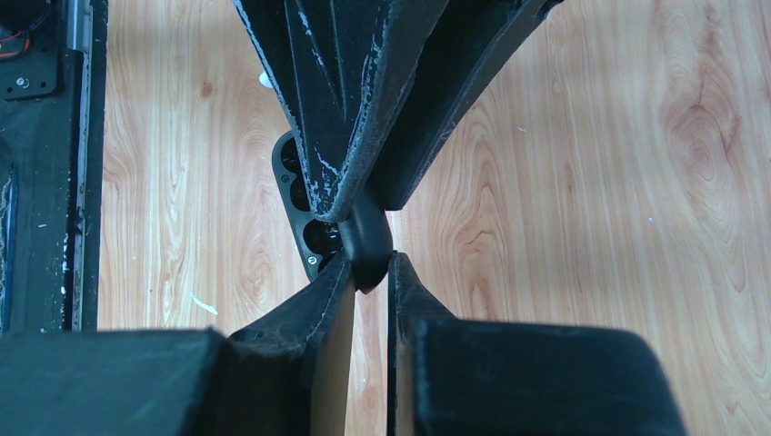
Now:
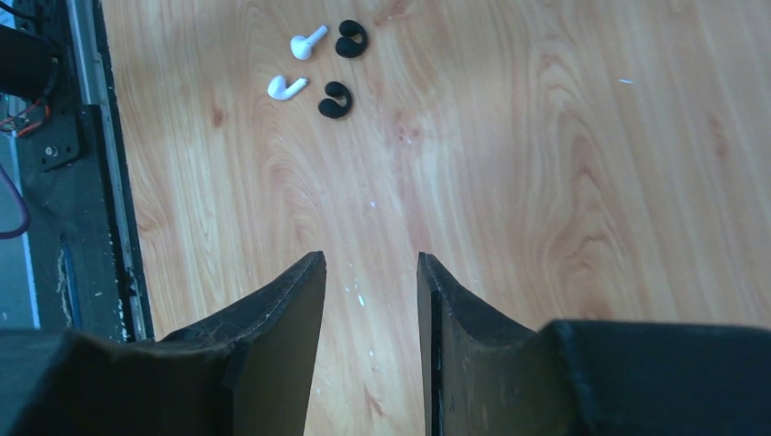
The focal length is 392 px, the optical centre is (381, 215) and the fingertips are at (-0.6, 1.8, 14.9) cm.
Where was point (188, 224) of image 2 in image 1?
[158, 175]
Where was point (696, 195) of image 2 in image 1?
[552, 212]
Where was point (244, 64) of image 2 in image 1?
[240, 52]
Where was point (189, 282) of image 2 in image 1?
[148, 226]
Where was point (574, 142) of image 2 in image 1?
[483, 163]
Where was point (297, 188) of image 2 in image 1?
[268, 160]
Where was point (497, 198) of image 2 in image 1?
[425, 194]
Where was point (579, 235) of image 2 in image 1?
[477, 229]
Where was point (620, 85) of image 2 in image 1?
[517, 131]
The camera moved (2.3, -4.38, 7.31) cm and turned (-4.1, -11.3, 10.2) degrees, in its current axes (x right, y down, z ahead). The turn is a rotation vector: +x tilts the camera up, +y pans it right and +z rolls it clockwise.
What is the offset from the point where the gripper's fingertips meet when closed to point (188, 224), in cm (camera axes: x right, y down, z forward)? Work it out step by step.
Same point in image 1: (158, 175)
Lens distortion: small
With the camera's turn undone = (158, 175) rotated by (4.1, 11.3, -10.2) degrees = (244, 182)
Parallax in x = 244 - 188 = 56 px
Pixels from centre = 244 - 381 = -137 px
Depth = (focal length · move right - pixels from centre · move ahead) / parallax = (392 · 2.3 - (-137) · 7.31) / 56 = (901.6 - (-1001.47)) / 56 = 1903.07 / 56 = 34.0 cm
Right of the camera = (x - centre x) · depth / focal length = (188 - 381) · 34.0 / 392 = -16.7 cm
Down from the camera = (y - centre y) · depth / focal length = (224 - 215) · 34.0 / 392 = 0.8 cm
Offset = (right, down, depth) - fingertips = (-16.7, 0.8, 34.0) - (-0.6, 1.8, 14.9) = (-16.1, -1.0, 19.1) cm
Between the fingers? no
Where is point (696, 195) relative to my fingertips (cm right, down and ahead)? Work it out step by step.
Same point in image 1: (552, 212)
Lens distortion: small
With the camera's turn undone = (552, 212) rotated by (4.1, 11.3, -10.2) degrees = (649, 140)
Parallax in y = 140 - 195 = -55 px
Pixels from centre = 140 - 215 = -75 px
Depth = (focal length · move down - pixels from centre · move ahead) / parallax = (392 · (-4.38) - (-75) · 7.31) / (-55) = (-1716.96 - (-548.25)) / (-55) = -1168.71 / (-55) = 21.2 cm
Right of the camera ≈ 17.3 cm
Down from the camera ≈ -1.1 cm
Offset = (right, down, depth) - fingertips = (17.3, -1.1, 21.2) - (-0.6, 1.8, 14.9) = (17.9, -2.9, 6.3) cm
Between the fingers? no
